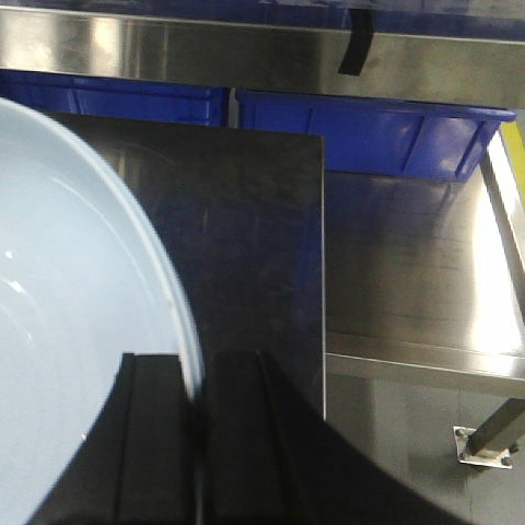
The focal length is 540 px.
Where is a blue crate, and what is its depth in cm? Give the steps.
Pixel: (374, 136)
Endpoints: (239, 125), (485, 145)
Apparent span = sqrt((485 - 239)^2 + (145 - 125)^2) = 247 px
Actual span: about 44.6 cm
Depth = focal length * actual span / apparent span = 540 * 44.6 / 247 = 97.5 cm
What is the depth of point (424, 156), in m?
1.040
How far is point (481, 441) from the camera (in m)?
0.994
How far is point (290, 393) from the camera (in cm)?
9.7
